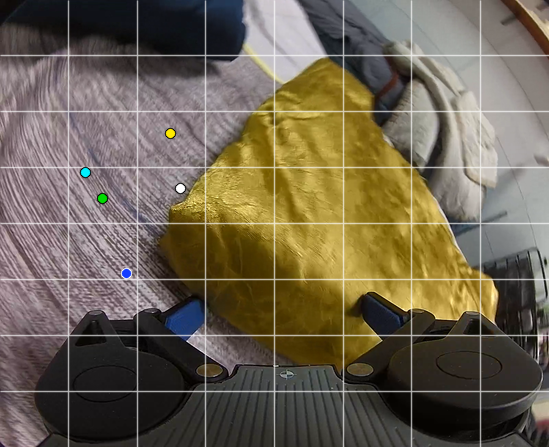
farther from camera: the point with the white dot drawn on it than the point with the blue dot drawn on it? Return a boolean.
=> True
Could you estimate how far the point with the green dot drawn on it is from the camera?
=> Around 0.138 m.
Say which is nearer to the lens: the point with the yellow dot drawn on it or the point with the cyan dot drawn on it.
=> The point with the cyan dot drawn on it.
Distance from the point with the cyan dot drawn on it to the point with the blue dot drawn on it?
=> Around 0.077 m.
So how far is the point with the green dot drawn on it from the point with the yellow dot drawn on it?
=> Around 0.077 m.
